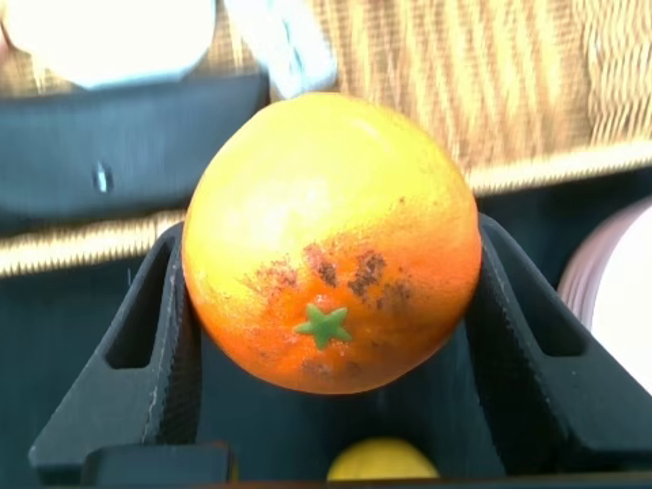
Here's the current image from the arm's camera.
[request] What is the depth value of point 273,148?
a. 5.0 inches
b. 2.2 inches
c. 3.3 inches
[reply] c. 3.3 inches
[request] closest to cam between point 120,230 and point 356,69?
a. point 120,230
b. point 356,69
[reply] a. point 120,230
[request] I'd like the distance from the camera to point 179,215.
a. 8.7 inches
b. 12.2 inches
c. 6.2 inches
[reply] a. 8.7 inches
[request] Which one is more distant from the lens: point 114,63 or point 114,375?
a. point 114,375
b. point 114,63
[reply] b. point 114,63
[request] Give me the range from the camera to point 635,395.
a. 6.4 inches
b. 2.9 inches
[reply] b. 2.9 inches
